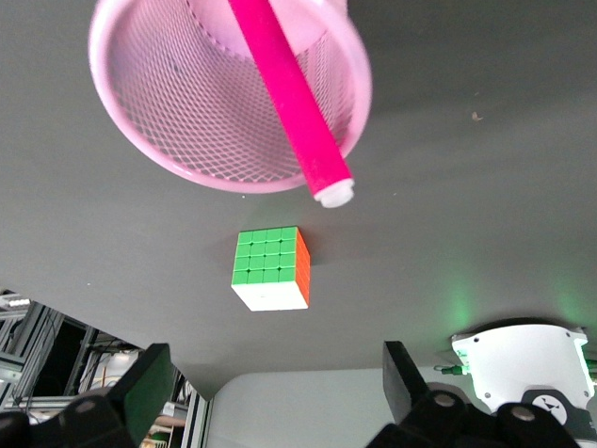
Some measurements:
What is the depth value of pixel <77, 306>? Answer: 55 centimeters
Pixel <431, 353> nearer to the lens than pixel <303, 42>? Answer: no
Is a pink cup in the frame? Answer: yes
